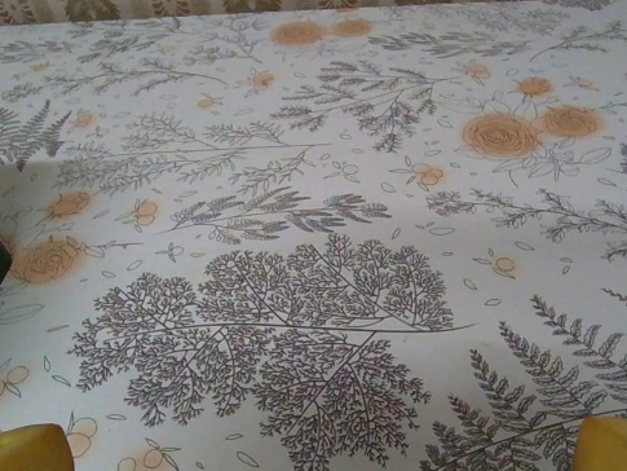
<question>Does the point at (x=158, y=86) or the point at (x=310, y=206) sit farther from the camera?</question>
<answer>the point at (x=158, y=86)</answer>
<question>Checking: how far is the point at (x=369, y=409) from my camera right now?</question>
<answer>around 177 millimeters</answer>
<question>Work out how far the point at (x=163, y=113) is from the camera's viewpoint.</question>
<answer>around 322 millimeters</answer>
<question>depth from camera for the point at (x=583, y=87)</question>
<answer>around 303 millimeters</answer>
